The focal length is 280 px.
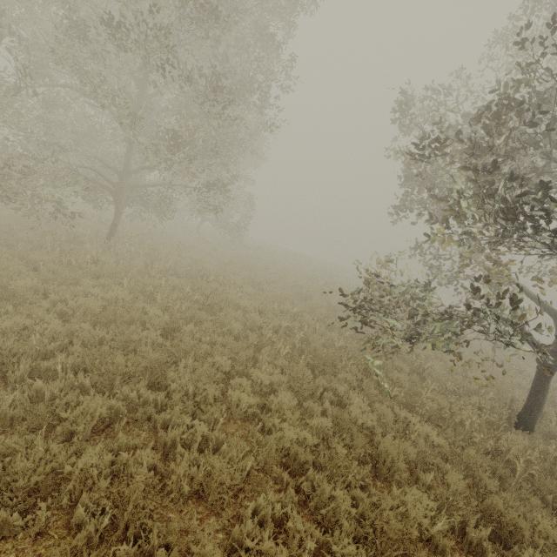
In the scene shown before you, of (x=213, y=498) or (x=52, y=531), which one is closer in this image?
(x=52, y=531)

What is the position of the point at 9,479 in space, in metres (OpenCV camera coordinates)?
(-2.86, 2.13, 2.96)

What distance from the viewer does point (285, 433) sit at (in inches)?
185

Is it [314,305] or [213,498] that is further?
[314,305]

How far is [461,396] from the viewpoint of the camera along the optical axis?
905cm

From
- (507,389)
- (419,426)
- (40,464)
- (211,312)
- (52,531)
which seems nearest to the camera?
(52,531)

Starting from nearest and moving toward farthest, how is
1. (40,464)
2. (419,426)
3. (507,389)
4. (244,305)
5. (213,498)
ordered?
(40,464) < (213,498) < (419,426) < (244,305) < (507,389)

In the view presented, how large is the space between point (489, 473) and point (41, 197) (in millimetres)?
14928

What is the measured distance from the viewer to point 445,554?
390cm

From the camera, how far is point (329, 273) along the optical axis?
28406mm

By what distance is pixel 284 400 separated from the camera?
5.35 metres

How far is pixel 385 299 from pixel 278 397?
3.57 metres

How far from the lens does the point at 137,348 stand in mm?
6004

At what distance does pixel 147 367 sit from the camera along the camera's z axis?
18.0 feet

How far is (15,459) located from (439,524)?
5679mm

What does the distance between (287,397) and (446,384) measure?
643cm

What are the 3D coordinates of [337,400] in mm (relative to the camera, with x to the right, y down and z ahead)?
(1468, 3056, 6961)

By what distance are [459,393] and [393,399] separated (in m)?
3.33

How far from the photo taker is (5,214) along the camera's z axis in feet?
40.5

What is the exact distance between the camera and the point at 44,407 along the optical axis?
3764 mm

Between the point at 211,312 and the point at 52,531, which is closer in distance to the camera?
the point at 52,531

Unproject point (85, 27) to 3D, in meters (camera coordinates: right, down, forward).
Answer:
(-5.27, -6.86, 7.61)
